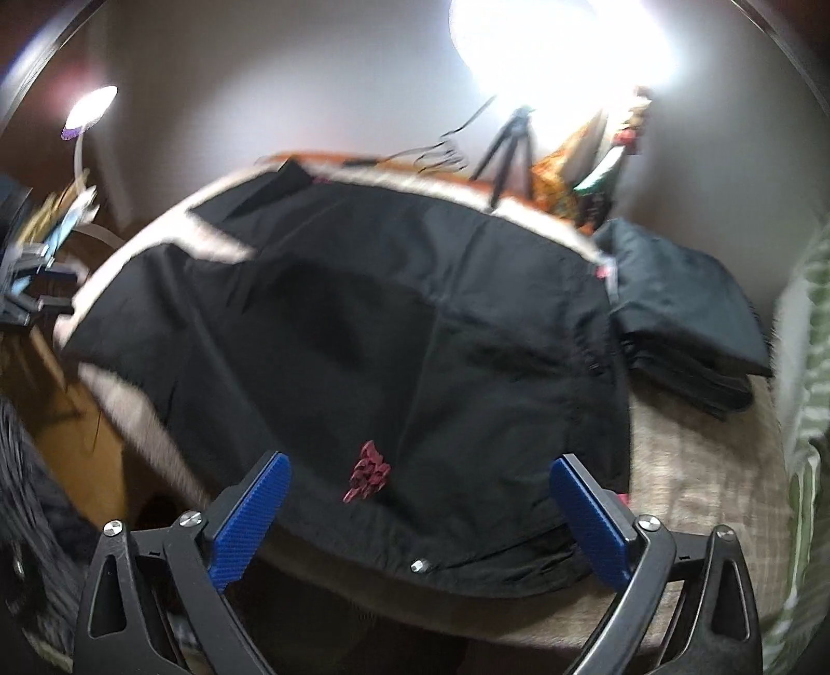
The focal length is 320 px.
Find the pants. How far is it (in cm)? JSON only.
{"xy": [395, 322], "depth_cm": 25.3}
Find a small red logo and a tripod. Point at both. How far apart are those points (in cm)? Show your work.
Small red logo: at (367, 470), depth ≈ 19.2 cm
Tripod: at (516, 131), depth ≈ 39.3 cm
Gap in the image plane ≈ 46.7 cm
Depth gap = 39.3 - 19.2 = 20.1 cm
Distance = √(gap in the image plane² + depth gap²) = √(46.7² + 20.1²) = 50.8 cm
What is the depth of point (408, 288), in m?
0.273
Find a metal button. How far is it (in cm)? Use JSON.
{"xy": [419, 566], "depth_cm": 15.2}
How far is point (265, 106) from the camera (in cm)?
52.0
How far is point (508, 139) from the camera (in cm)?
41.7
